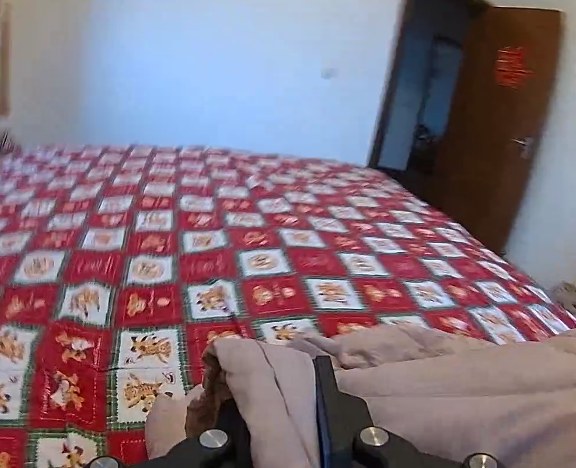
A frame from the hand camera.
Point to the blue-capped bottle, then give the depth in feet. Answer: I can't find the blue-capped bottle in this picture.
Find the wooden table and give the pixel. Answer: This image doesn't seem to have a wooden table in it.
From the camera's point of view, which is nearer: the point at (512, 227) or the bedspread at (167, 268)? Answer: The bedspread at (167, 268).
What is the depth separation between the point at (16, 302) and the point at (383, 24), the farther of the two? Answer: 5.9 feet.
